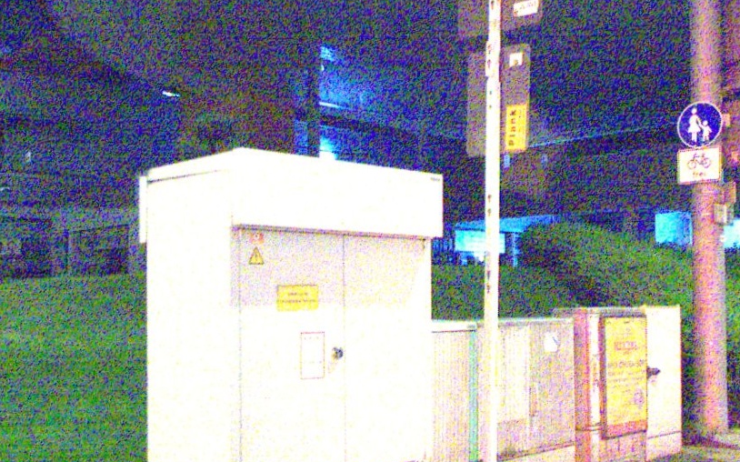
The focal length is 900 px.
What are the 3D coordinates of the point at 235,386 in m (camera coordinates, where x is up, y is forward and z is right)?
(-0.64, 3.81, -0.58)

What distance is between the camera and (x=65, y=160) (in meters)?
61.9

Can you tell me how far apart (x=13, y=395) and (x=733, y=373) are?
6784mm

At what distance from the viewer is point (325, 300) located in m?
4.23

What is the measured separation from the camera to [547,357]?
20.1 feet

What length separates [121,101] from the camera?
53.1m

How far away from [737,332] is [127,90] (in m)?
48.5

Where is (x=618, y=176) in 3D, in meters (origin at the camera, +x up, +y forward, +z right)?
(2.59, 46.35, 12.52)

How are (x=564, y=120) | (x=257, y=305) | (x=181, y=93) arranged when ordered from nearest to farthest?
(x=257, y=305), (x=181, y=93), (x=564, y=120)

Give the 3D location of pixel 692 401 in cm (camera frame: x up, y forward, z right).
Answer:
(-162, 893, 316)

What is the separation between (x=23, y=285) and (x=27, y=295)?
964mm

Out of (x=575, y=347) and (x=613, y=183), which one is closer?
(x=575, y=347)

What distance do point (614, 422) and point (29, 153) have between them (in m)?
59.2

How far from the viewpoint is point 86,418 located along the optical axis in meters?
6.26

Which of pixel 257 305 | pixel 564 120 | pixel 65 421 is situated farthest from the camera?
pixel 564 120

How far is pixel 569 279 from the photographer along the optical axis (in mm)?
15115

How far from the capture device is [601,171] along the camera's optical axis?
4702 cm

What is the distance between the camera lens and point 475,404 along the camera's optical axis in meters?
5.54

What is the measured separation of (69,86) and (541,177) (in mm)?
26853

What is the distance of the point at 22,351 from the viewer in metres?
7.94

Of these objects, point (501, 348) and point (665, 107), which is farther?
point (665, 107)

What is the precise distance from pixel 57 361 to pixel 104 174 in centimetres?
4633

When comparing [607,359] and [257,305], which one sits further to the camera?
[607,359]
